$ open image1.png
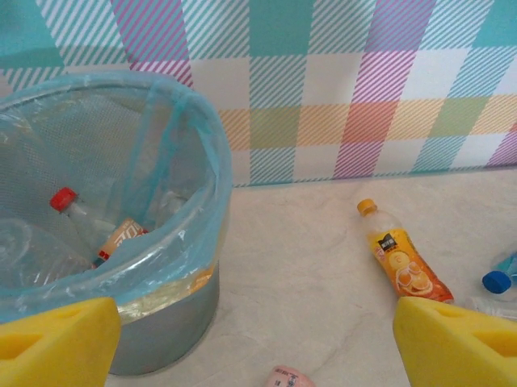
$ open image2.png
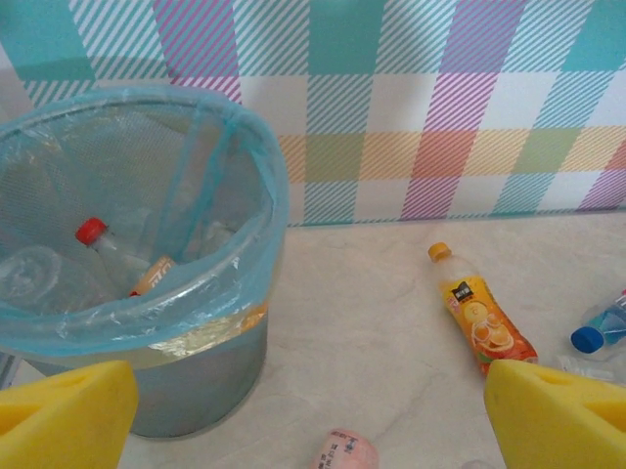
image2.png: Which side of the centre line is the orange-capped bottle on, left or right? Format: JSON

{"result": "right"}

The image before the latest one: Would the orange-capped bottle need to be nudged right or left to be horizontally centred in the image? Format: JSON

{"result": "left"}

